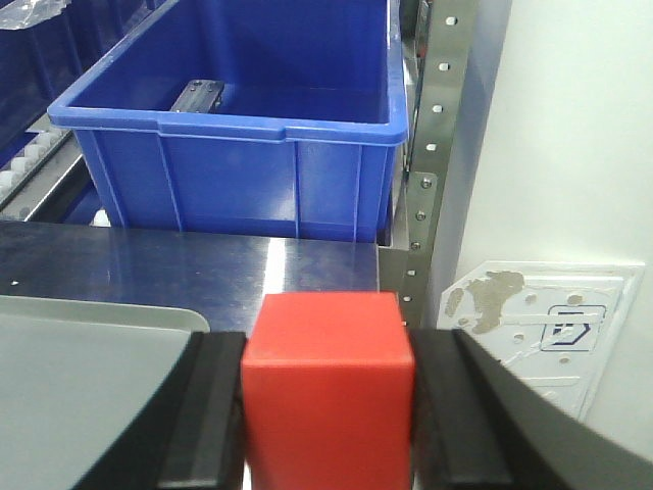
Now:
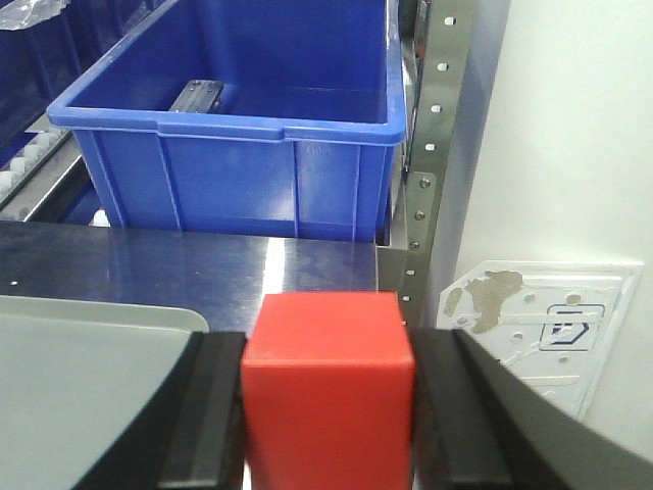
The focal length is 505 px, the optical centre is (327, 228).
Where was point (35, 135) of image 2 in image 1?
[35, 135]
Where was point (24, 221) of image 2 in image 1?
[25, 220]
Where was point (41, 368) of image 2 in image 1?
[41, 368]
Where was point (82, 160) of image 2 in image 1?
[82, 160]
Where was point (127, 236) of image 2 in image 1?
[127, 236]
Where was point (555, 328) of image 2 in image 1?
[556, 328]
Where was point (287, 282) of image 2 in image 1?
[287, 282]
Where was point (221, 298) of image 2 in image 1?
[222, 298]
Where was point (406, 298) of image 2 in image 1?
[407, 299]
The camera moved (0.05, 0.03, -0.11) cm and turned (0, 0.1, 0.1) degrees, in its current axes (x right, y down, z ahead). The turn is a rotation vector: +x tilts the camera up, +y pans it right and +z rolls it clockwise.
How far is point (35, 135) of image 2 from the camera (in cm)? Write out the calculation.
In image 1: (35, 135)
Lens distortion: small
With the camera's turn undone = (35, 135) rotated by (0, -0.1, -0.1) degrees = (34, 135)
Parallax in x = 34 - 35 = -1 px, too small to triangulate
Depth: about 81.5 cm
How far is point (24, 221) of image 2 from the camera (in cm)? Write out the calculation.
In image 1: (25, 220)
Lens distortion: small
With the camera's turn undone = (25, 220) rotated by (0, -0.1, -0.1) degrees = (24, 221)
Parallax in x = 24 - 24 = 0 px, too small to triangulate
Depth: about 60.2 cm
